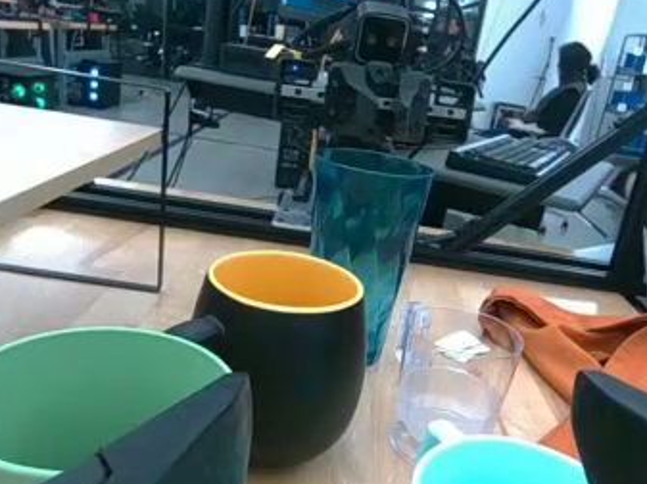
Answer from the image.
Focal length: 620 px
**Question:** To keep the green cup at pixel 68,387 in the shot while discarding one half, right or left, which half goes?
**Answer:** right

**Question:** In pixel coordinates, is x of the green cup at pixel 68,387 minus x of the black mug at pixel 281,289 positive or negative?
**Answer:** negative

